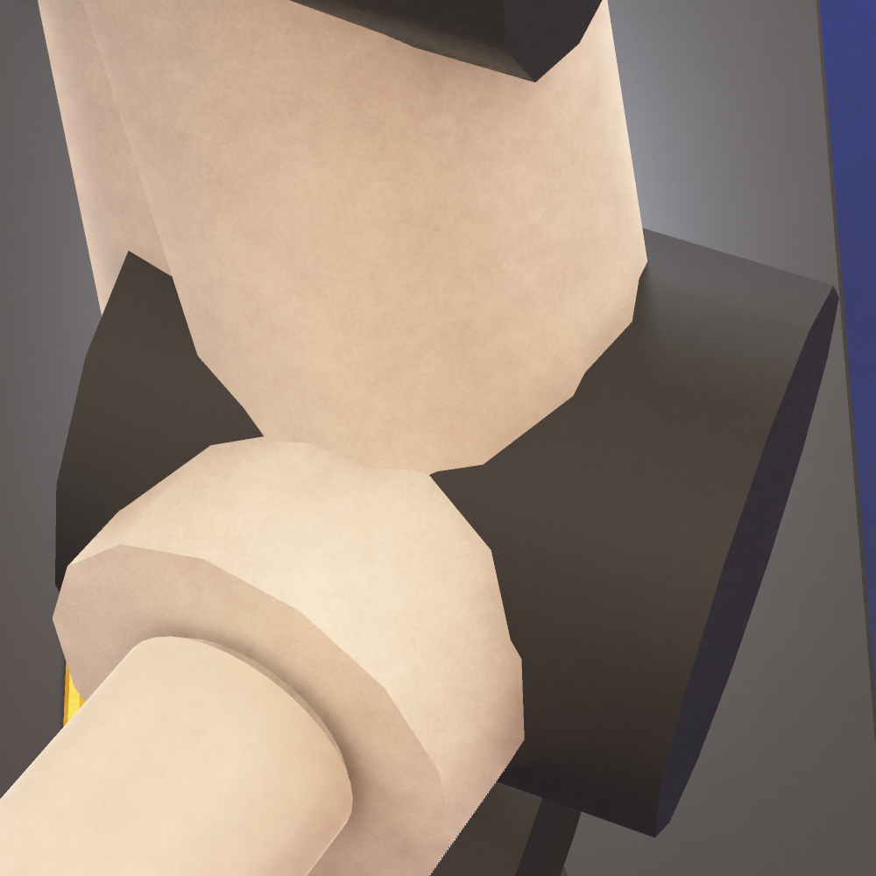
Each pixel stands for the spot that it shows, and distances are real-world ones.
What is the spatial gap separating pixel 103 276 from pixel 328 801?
108 millimetres

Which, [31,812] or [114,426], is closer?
[31,812]

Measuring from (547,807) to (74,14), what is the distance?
305mm

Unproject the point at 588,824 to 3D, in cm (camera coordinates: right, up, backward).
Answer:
(4.9, -12.5, -77.8)

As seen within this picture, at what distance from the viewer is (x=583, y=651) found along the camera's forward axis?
15.39 inches

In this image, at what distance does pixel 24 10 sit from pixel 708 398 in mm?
679

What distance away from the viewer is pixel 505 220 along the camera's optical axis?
0.365m

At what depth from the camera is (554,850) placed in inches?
25.78

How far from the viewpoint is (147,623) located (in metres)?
0.398

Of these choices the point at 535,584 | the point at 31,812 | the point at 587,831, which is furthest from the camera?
the point at 587,831

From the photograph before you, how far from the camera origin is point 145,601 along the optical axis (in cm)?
39.4

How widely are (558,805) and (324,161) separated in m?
0.317

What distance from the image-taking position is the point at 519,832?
59.3 centimetres

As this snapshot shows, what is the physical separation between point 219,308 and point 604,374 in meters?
0.064

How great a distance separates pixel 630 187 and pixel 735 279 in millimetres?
29

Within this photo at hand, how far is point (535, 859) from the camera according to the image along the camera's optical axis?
62.1 centimetres

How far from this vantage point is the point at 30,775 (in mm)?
376

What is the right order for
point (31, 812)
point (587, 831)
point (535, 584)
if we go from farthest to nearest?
point (587, 831) > point (535, 584) > point (31, 812)

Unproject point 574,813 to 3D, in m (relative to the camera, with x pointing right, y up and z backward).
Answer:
(0.038, -0.105, -0.674)

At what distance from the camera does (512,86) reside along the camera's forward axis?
35.2 cm

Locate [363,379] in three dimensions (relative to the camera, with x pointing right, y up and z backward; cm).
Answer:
(-1.2, 0.9, -37.9)

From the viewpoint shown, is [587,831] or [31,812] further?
[587,831]
